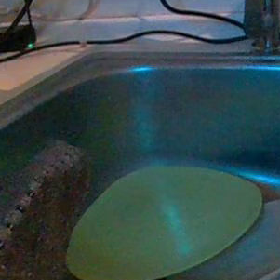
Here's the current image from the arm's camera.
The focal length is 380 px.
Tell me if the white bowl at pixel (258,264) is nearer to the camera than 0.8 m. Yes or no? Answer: Yes.
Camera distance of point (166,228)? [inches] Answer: In camera coordinates, point (166,228) has a depth of 17.3 in.
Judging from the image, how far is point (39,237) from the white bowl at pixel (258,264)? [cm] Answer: Between point (39,237) and the white bowl at pixel (258,264), the distance is 30.3 cm.
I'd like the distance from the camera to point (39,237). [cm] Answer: Point (39,237) sits 7.7 cm from the camera.
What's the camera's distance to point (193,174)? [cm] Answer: In this image, the depth of point (193,174) is roughly 50.9 cm.
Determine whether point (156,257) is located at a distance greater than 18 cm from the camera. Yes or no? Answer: Yes.
